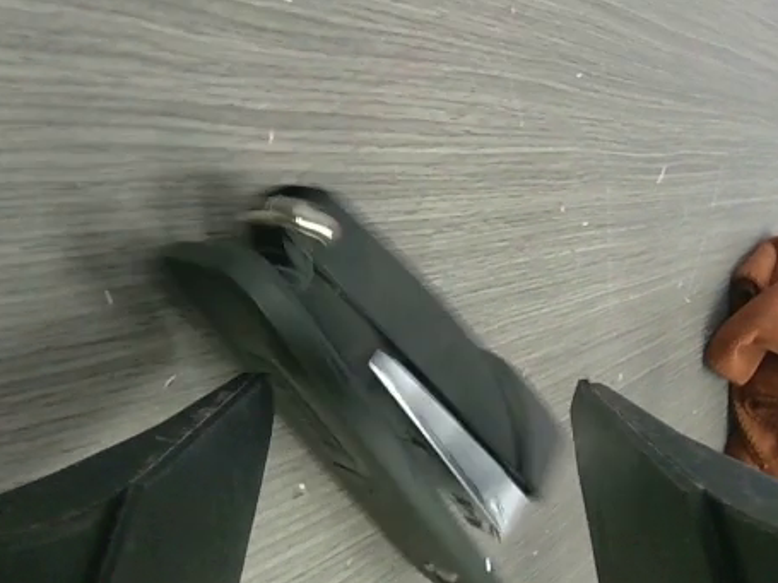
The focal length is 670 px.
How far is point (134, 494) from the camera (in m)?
0.081
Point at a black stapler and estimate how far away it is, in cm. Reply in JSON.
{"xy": [419, 418], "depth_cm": 16.8}
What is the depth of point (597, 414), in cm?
13.0
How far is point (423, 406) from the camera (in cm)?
16.8
